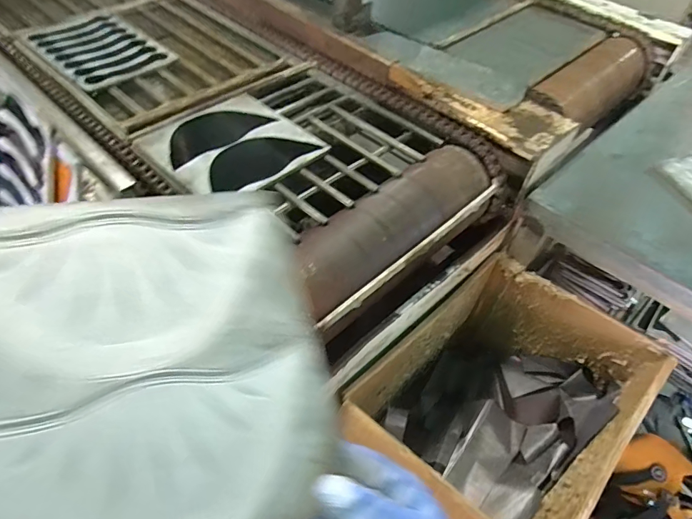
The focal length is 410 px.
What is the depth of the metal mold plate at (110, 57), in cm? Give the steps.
Edges: (25, 37), (177, 58)
True size: about 26.0 cm
Apparent size = sqrt((177 - 25)^2 + (58 - 37)^2) = 153 px
Distance = focal length * true size / apparent size = 410 * 26.0 / 153 = 69.7 cm
